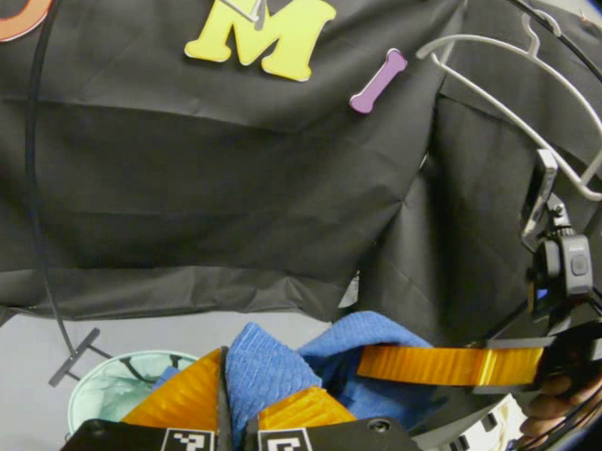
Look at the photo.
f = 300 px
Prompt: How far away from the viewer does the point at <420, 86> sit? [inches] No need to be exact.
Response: 33in

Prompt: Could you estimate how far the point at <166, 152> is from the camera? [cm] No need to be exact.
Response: 63cm

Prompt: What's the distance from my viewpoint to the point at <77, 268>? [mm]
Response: 739mm

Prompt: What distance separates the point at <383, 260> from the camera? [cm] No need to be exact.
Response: 117cm

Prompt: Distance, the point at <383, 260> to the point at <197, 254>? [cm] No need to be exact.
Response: 72cm

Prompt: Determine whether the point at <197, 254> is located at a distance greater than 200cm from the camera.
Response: no

